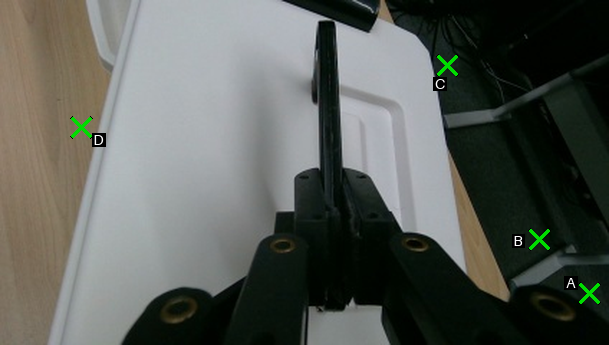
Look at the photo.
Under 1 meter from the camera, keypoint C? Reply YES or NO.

NO

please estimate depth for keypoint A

approx. 1.42 meters

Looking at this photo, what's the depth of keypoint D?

approx. 0.29 meters

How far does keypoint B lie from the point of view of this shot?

approx. 1.41 meters

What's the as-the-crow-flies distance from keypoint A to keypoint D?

approx. 1.98 meters

